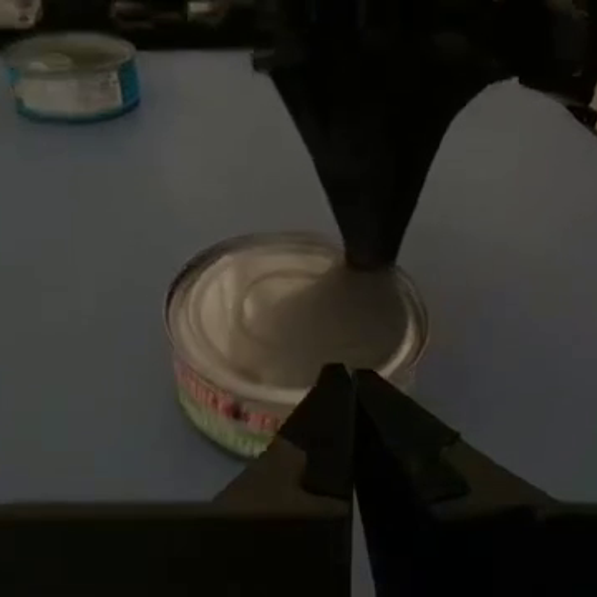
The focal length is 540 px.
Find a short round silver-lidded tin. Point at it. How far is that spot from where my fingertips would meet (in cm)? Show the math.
Where the fingertips would meet: pixel (359, 398), depth ≈ 11.0 cm
Short round silver-lidded tin: pixel (276, 314), depth ≈ 16.9 cm
Ahead = object depth − fingertip depth = 16.9 − 11.0 = 5.9 cm
Right of the fingertips ≈ -2.1 cm
Down from the fingertips ≈ -1.6 cm
Straight-line distance = √(ahead² + right² + down²) = √(5.9² + (-2.1)² + (-1.6)²) = 6.5 cm
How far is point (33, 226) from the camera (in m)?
0.256
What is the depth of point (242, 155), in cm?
32.8
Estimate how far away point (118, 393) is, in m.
0.184
